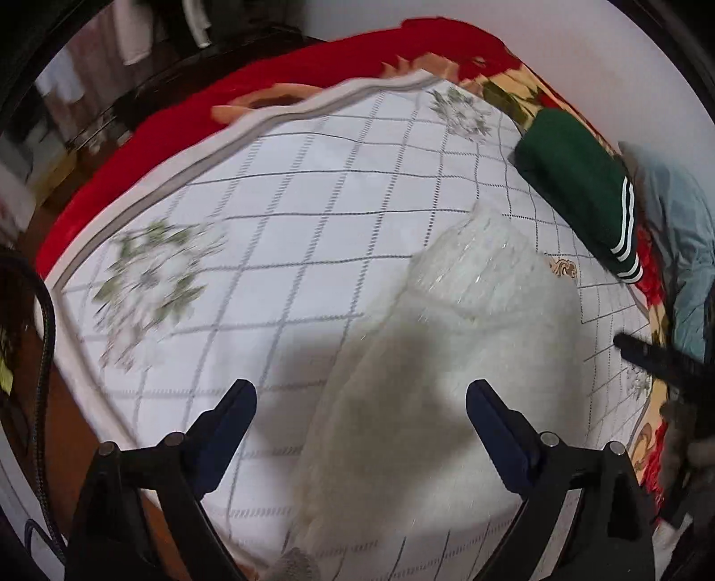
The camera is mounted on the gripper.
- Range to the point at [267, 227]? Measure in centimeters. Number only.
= 24.6
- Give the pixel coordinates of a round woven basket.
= Round woven basket not visible
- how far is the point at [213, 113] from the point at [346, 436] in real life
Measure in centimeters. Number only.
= 40.9
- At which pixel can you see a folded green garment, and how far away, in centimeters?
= [577, 188], 31.7 cm
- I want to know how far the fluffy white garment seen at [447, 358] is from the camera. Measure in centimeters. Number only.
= 23.2
